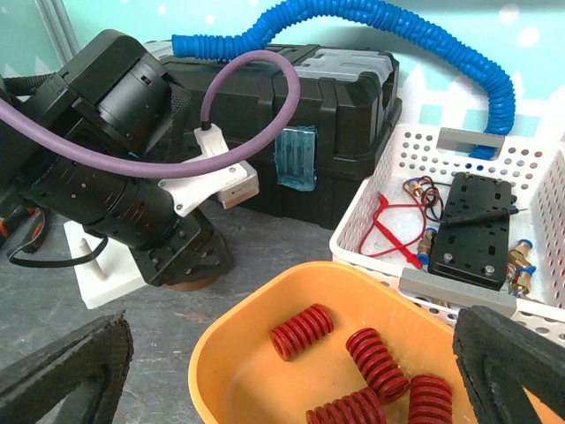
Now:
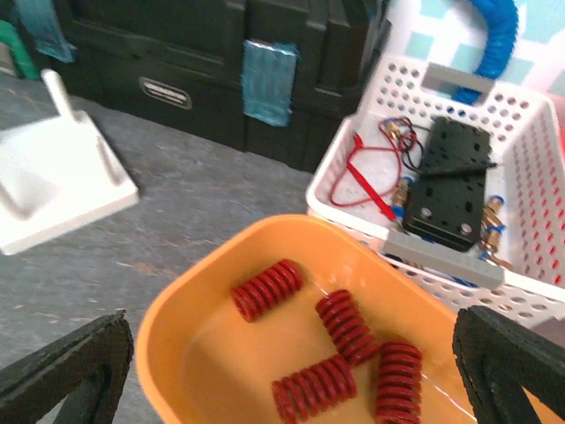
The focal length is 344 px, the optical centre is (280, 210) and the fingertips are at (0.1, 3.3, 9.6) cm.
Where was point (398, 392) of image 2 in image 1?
[428, 421]
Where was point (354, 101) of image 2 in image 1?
[369, 165]
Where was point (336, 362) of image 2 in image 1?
[366, 394]
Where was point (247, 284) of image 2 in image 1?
[283, 325]
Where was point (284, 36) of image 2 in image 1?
[304, 120]
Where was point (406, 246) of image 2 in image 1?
[419, 280]
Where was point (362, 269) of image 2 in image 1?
[385, 307]
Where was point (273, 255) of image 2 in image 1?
[305, 300]
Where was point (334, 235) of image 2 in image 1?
[357, 277]
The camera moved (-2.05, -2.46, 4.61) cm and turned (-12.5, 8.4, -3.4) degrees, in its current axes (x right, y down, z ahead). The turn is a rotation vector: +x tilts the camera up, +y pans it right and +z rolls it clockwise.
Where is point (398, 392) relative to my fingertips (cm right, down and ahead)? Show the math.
In image 1: (428, 421)
Lens distortion: small
With the camera's turn undone = (428, 421) rotated by (12.5, -8.4, 3.4) degrees = (351, 327)
Shift in y = 327 − 392 = -65 px
Pixels from centre = 327 − 210 = 117 px
Depth = (focal length × move down − pixels from centre × move ahead) / shift = (344 × (-2.46) − 117 × 4.61) / (-65) = (-846.24 − 539.37) / (-65) = -1385.61 / (-65) = 21.3 cm
Right of the camera ≈ 7.4 cm
Down from the camera ≈ 11.4 cm
Offset = (right, down, depth) − fingertips = (7.4, 11.4, 21.3) − (0.1, 3.3, 9.6) = (7.3, 8.1, 11.7) cm
Between the fingers? no
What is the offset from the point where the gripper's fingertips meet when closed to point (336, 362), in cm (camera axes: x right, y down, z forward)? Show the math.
In image 1: (366, 394)
Lens distortion: small
With the camera's turn undone = (366, 394) rotated by (12.5, -8.4, 3.4) degrees = (301, 306)
Shift in y = 306 − 362 = -56 px
Pixels from centre = 306 − 210 = 96 px
Depth = (focal length × move down − pixels from centre × move ahead) / shift = (344 × (-2.46) − 96 × 4.61) / (-56) = (-846.24 − 442.56) / (-56) = -1288.8 / (-56) = 23.0 cm
Right of the camera = (x − centre x) × depth / focal length = (336 − 280) × 23.0 / 344 = 3.7 cm
Down from the camera = (y − centre y) × depth / focal length = (362 − 210) × 23.0 / 344 = 10.2 cm
Offset = (right, down, depth) − fingertips = (3.7, 10.2, 23.0) − (0.1, 3.3, 9.6) = (3.6, 6.9, 13.4) cm
Between the fingers? no
